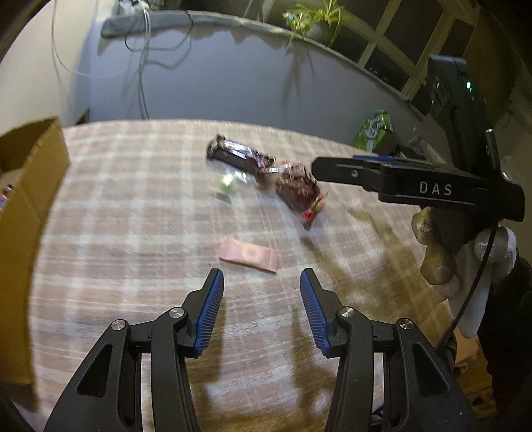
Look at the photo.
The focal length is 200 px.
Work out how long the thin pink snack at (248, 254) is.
The longest measurement of the thin pink snack at (248, 254) is around 4.9 cm.
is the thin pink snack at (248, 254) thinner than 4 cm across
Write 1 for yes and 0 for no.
1
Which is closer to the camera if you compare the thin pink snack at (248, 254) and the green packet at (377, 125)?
From the camera's viewpoint, the closer of the thin pink snack at (248, 254) and the green packet at (377, 125) is the thin pink snack.
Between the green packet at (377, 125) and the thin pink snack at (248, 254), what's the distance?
The green packet at (377, 125) and the thin pink snack at (248, 254) sit about 87.7 cm from each other.
